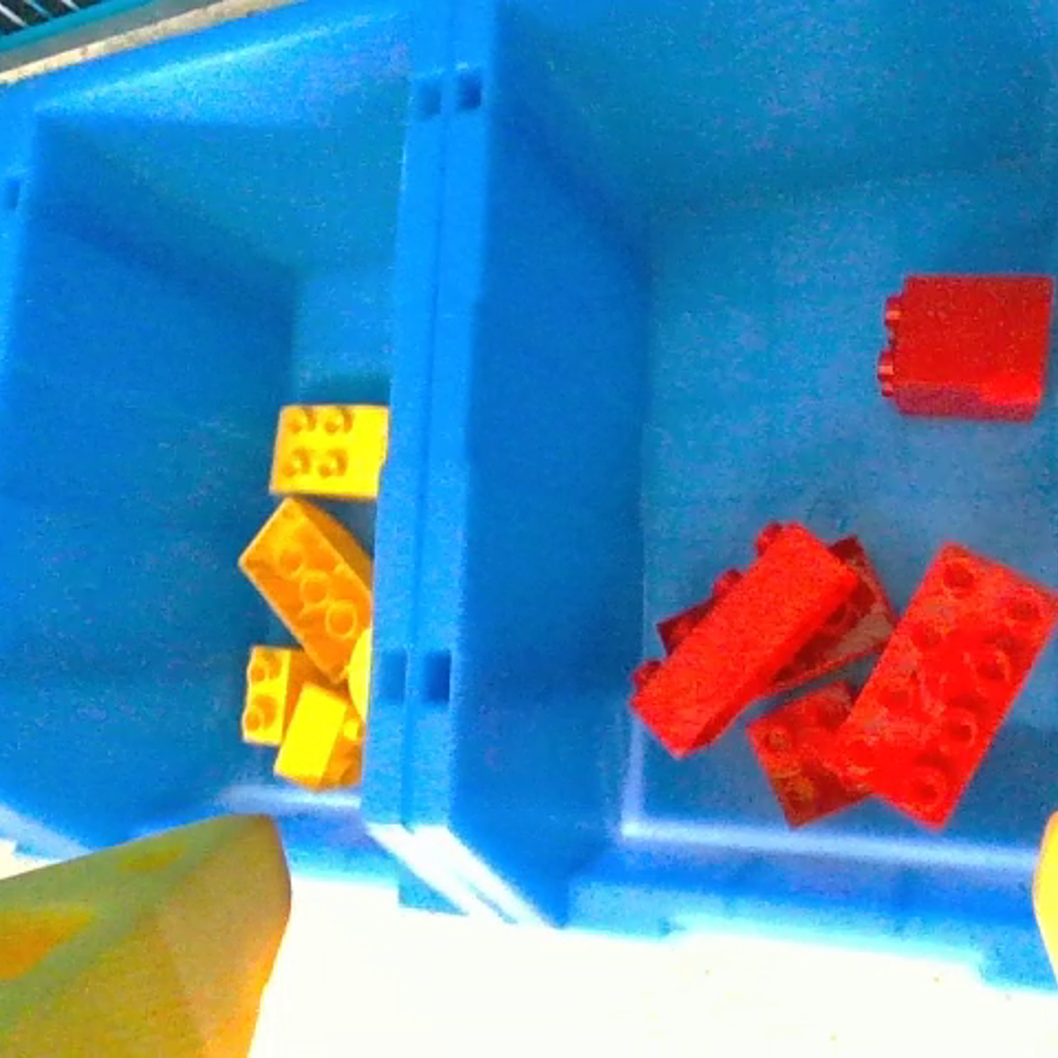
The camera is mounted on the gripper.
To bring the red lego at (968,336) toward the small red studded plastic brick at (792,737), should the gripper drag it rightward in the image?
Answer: no
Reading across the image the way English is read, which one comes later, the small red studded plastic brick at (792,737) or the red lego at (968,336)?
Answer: the red lego
